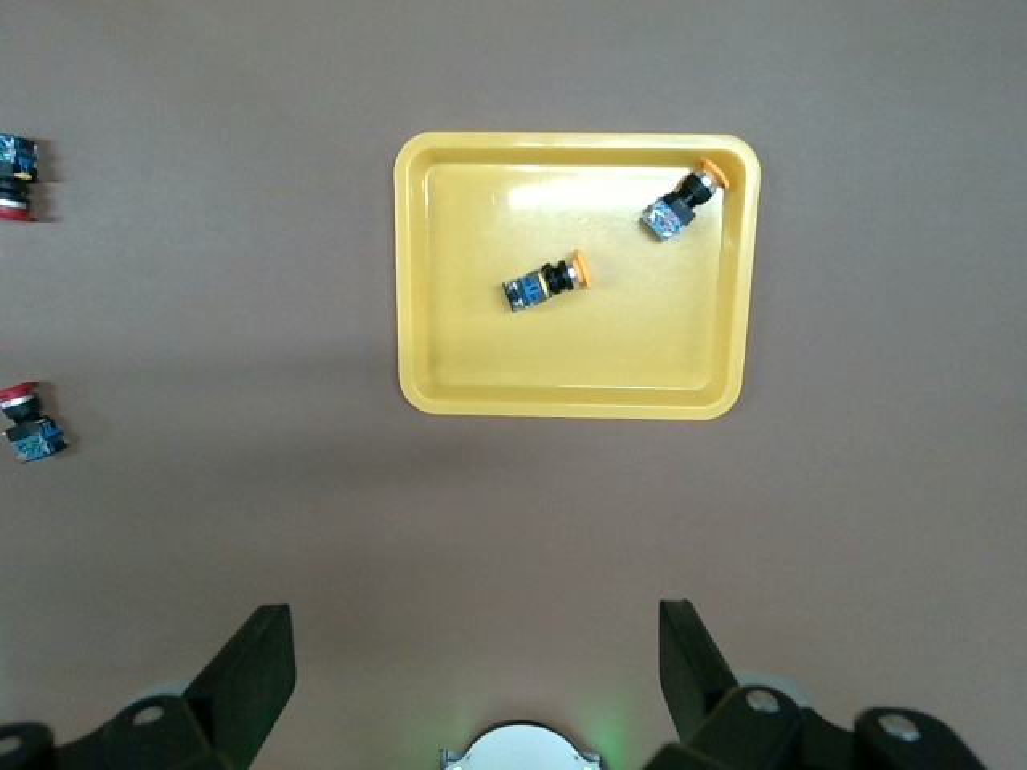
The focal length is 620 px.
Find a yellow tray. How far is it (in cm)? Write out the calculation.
Location: (647, 344)
Opposite edges: (397, 273), (750, 277)
Size in the image = √((750 − 397)² + (277 − 273)²) = 353 px
Actual size ≈ 33.0 cm
Depth = focal length × actual size ÷ size in the image = 620 × 33.0 ÷ 353 = 58.0 cm
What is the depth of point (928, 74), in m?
0.554
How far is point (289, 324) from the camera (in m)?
0.632
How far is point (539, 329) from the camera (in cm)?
62.1
